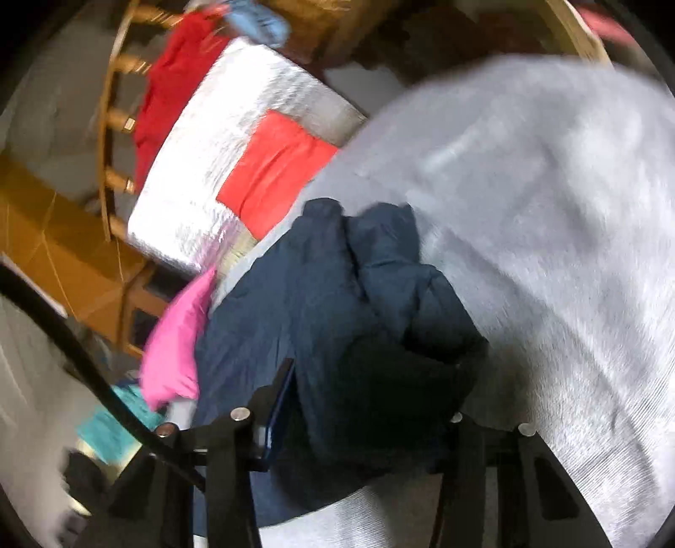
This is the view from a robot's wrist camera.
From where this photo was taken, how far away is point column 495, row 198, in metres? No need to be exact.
Approximately 0.14 metres.

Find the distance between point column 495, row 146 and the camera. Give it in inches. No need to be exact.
Approximately 6 inches.

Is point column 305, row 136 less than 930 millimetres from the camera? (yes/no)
Yes.

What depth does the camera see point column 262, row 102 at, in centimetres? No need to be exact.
Approximately 69 centimetres.

